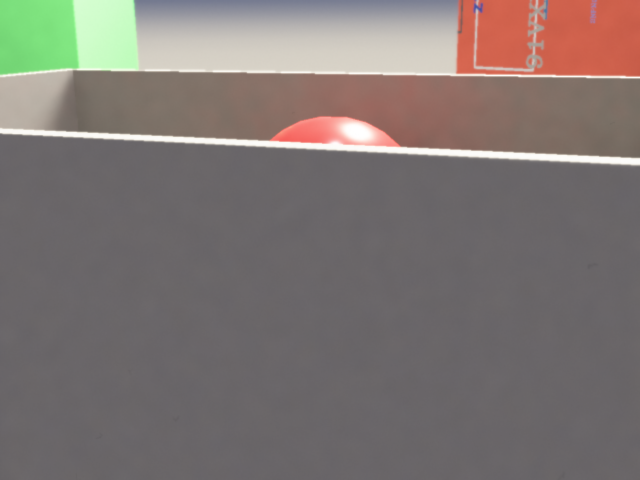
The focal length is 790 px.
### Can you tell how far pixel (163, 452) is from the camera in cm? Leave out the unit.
17.5

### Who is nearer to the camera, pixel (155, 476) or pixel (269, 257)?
pixel (269, 257)

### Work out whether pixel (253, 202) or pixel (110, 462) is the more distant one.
pixel (110, 462)

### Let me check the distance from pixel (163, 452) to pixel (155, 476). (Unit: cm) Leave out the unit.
0.7

